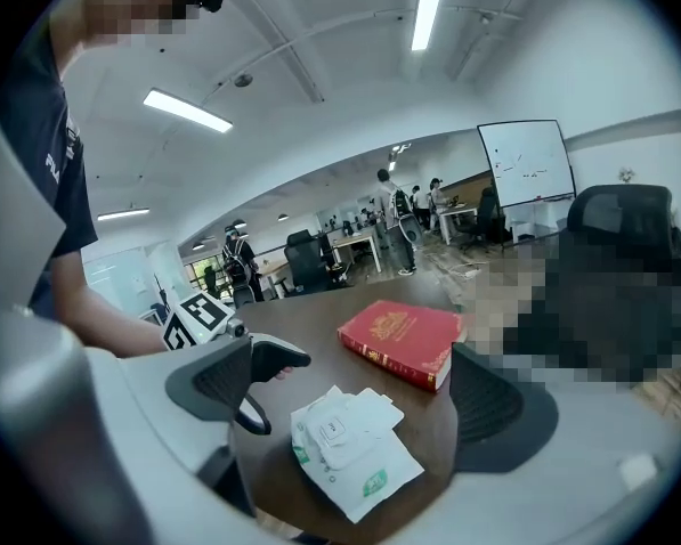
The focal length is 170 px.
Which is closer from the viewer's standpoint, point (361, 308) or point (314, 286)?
point (361, 308)

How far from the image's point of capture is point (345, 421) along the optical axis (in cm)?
22.4

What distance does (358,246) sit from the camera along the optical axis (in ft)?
15.481

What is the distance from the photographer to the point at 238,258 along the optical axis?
6.915ft

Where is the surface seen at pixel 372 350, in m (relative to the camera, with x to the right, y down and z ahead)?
(0.067, 0.168, 0.350)

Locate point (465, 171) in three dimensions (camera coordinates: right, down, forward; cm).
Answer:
(303.5, -242.2, 318.6)

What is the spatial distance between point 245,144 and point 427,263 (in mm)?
4400

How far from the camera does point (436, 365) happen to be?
24.9 cm

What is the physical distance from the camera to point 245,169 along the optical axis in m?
3.009

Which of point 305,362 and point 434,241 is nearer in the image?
point 305,362

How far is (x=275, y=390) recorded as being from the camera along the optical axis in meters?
0.365

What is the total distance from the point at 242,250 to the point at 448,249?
388.2 cm

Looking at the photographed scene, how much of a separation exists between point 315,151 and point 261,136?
1256 mm

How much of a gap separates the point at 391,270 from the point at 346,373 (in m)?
2.997

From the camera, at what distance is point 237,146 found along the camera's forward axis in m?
2.842

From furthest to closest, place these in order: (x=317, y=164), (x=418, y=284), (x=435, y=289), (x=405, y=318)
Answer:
(x=317, y=164), (x=418, y=284), (x=435, y=289), (x=405, y=318)

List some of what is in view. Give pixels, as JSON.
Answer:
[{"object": "pack", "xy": [349, 447]}]

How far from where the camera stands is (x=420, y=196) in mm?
4360
